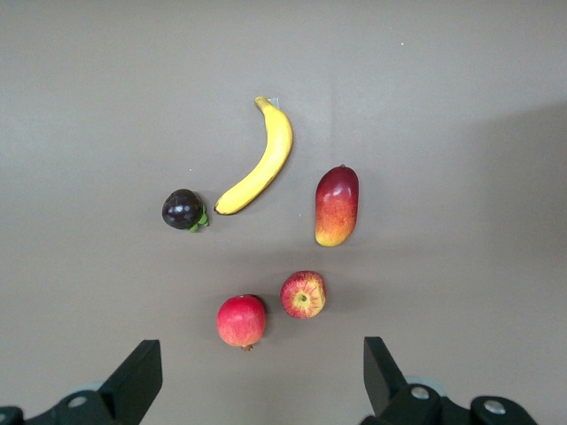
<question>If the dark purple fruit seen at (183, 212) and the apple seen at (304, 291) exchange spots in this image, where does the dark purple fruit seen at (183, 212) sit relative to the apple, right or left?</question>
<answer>right</answer>
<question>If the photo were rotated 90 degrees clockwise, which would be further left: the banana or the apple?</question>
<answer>the apple</answer>
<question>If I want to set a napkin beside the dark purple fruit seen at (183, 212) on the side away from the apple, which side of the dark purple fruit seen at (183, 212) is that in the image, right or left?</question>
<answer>left</answer>
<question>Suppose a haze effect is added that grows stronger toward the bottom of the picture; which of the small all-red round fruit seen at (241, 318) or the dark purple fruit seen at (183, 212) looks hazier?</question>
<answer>the small all-red round fruit</answer>
